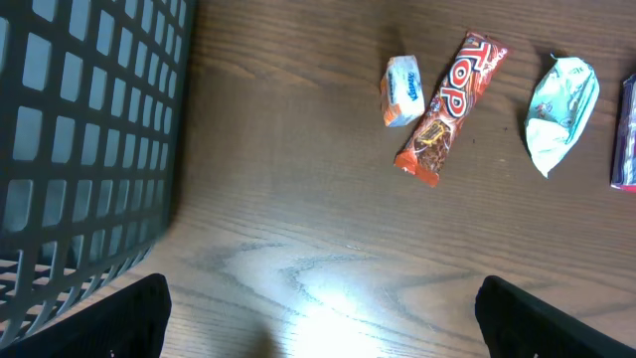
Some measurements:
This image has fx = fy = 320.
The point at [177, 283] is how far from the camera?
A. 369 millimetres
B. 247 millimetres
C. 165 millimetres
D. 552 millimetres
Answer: A
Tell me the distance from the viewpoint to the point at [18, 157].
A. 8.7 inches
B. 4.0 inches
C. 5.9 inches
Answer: C
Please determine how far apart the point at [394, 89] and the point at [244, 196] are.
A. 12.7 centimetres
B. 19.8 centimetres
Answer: B
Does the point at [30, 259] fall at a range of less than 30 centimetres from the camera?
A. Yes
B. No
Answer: A
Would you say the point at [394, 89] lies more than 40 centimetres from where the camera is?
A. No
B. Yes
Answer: A
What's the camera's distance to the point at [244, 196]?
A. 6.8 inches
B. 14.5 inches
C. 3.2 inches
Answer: B
